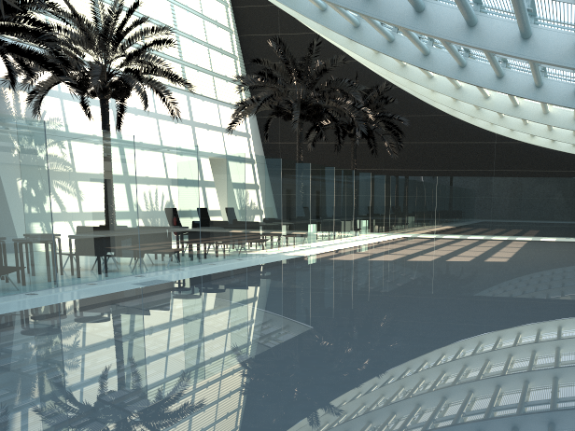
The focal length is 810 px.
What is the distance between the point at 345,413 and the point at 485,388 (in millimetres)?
1502

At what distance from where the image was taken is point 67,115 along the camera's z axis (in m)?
26.9

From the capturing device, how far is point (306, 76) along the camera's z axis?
97.3ft

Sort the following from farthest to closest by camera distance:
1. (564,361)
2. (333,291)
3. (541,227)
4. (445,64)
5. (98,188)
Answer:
1. (541,227)
2. (445,64)
3. (98,188)
4. (333,291)
5. (564,361)

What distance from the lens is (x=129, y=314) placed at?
1119cm

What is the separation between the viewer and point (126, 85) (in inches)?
948

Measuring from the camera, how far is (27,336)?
9383 mm

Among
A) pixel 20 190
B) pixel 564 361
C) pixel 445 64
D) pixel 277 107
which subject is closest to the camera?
pixel 564 361

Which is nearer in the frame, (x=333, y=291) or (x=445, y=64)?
(x=333, y=291)

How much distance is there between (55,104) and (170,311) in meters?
16.3

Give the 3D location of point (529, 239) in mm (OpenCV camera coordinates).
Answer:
(10758, 947, 36368)

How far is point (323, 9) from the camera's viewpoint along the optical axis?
22117mm

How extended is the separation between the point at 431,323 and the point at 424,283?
17.9 feet

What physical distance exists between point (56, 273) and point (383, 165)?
2824cm

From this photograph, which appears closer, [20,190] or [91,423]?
[91,423]

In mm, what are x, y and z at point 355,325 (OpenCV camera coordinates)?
(849, 1357, 10330)

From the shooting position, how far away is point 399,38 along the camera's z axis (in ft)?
70.8

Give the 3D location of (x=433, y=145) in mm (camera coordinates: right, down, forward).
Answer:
(6927, -3233, 40027)

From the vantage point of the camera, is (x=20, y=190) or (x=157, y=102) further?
(x=157, y=102)

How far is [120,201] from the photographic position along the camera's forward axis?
16.2 m

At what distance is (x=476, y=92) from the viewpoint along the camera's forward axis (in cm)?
2694

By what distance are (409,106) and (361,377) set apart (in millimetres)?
34254

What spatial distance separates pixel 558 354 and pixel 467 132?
3219 centimetres
